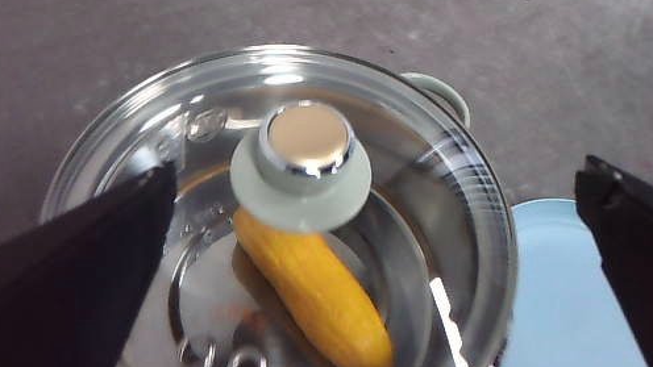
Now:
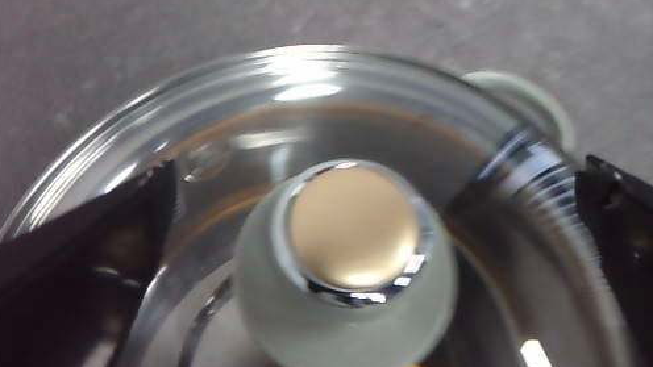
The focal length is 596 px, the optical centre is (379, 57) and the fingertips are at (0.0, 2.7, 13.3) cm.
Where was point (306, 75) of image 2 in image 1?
[281, 67]
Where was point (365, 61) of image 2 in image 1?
[327, 58]
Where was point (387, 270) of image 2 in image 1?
[328, 161]
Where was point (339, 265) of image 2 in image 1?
[300, 157]
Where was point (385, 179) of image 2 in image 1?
[330, 113]
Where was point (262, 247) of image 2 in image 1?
[253, 153]
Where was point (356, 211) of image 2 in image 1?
[311, 130]
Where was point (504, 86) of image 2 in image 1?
[429, 83]
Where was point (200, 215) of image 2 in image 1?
[196, 172]
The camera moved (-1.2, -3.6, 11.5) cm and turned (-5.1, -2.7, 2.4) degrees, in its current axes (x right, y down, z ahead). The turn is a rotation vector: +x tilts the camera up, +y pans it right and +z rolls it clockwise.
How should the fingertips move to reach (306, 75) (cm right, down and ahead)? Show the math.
In image 1: (281, 67)
Lens distortion: small
Corrected for the turn = (281, 67) rotated by (5.1, 2.7, -2.4) degrees = (309, 17)
Disparity in y = 17 − 75 = -58 px
Pixels from centre = 17 − 57 = -40 px
Depth = (focal length × move down − pixels from centre × move ahead) ÷ disparity = (596 × (-3.6) − (-40) × 11.5) ÷ (-58) = (-2145.6 − (-460)) ÷ (-58) = -1685.6 ÷ (-58) = 29.1 cm
Right of the camera = (x − centre x) × depth ÷ focal length = (306 − 379) × 29.1 ÷ 596 = -3.6 cm
Down from the camera = (y − centre y) × depth ÷ focal length = (75 − 57) × 29.1 ÷ 596 = 0.9 cm
From the fingertips = (right, down, depth) − fingertips = (-3.6, 0.9, 29.1) − (0.0, 2.7, 13.3) = (-3.6, -1.8, 15.8) cm
Between the fingers? no
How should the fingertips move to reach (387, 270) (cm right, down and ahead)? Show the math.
In image 1: (328, 161)
Lens distortion: small
Corrected for the turn = (328, 161) rotated by (5.1, 2.7, -2.4) degrees = (360, 108)
Disparity in y = 108 − 270 = -162 px
Pixels from centre = 108 − 57 = 51 px
Depth = (focal length × move down − pixels from centre × move ahead) ÷ disparity = (596 × (-3.6) − 51 × 11.5) ÷ (-162) = (-2145.6 − 586.5) ÷ (-162) = -2732.1 ÷ (-162) = 16.9 cm
Right of the camera = (x − centre x) × depth ÷ focal length = (387 − 379) × 16.9 ÷ 596 = 0.2 cm
Down from the camera = (y − centre y) × depth ÷ focal length = (270 − 57) × 16.9 ÷ 596 = 6.0 cm
From the fingertips = (right, down, depth) − fingertips = (0.2, 6.0, 16.9) − (0.0, 2.7, 13.3) = (0.2, 3.3, 3.6) cm
Between the fingers? no
